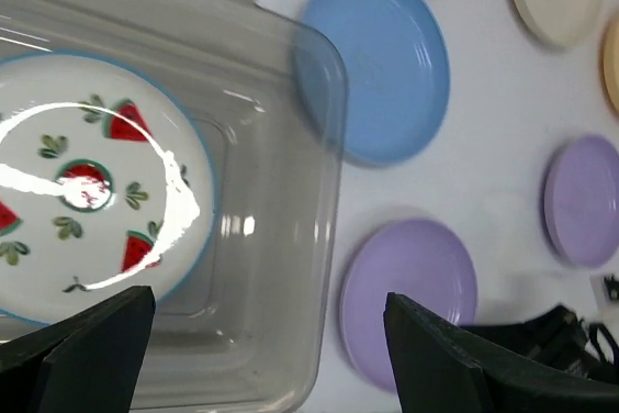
Operator: Sideways distance, fingertips to the blue plate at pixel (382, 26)?
Robot: right: 0.111 m
Operator: please estimate depth for the blue plate
Robot: 0.466 m
